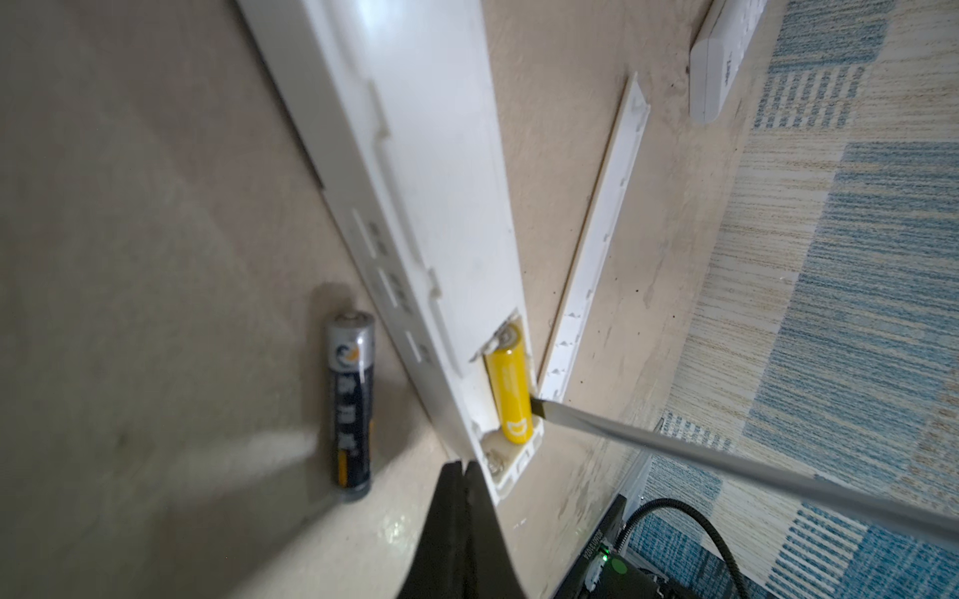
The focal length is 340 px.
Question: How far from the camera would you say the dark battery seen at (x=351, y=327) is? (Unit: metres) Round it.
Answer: 0.07 m.

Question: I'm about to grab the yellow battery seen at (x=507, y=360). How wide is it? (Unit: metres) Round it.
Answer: 0.01 m.

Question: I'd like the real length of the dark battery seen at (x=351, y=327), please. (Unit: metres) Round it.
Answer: 0.04 m.

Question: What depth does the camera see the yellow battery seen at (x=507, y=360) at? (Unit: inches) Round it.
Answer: 3 in.

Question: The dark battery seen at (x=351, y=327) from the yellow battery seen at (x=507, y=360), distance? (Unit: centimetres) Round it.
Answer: 4 cm.

